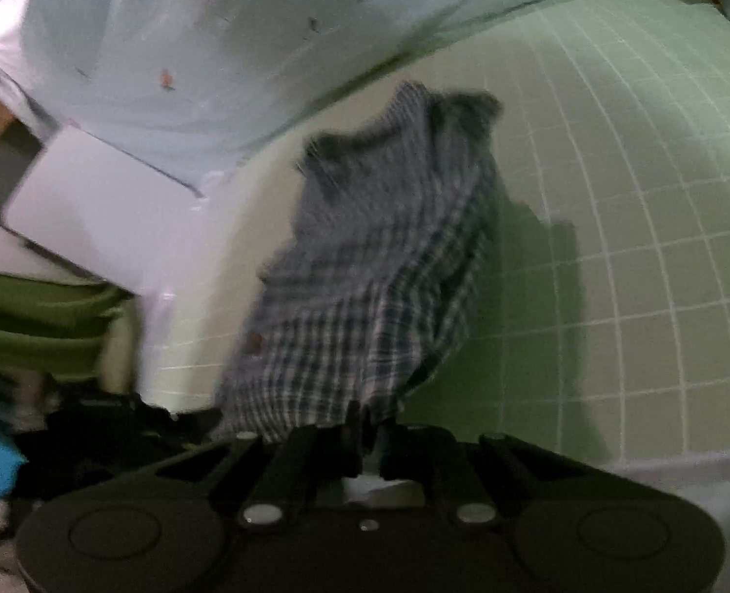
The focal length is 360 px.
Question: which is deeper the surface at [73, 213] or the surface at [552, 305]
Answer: the surface at [73, 213]

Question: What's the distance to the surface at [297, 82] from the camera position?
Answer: ~54.3 cm

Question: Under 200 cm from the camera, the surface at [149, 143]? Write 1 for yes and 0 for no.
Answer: 1

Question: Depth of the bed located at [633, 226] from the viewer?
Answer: ~21.7 cm

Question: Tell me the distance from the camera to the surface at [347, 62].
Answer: ~50.0 cm

